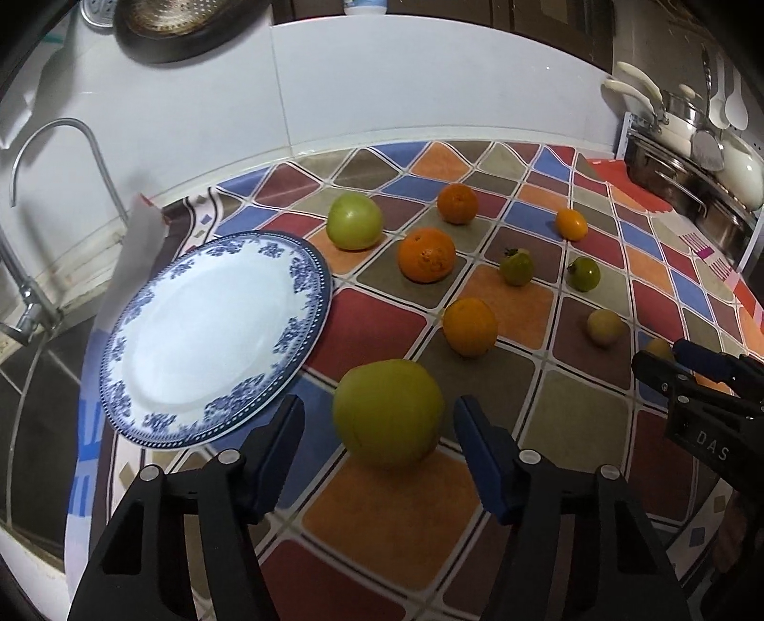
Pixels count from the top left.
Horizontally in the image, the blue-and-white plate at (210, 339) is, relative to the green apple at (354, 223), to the left.
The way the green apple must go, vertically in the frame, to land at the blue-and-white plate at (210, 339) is down.
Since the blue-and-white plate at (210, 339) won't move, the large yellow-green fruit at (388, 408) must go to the left in the image to meet it.
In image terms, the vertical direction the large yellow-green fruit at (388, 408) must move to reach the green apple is up.
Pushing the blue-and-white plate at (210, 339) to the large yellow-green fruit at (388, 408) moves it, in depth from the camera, closer
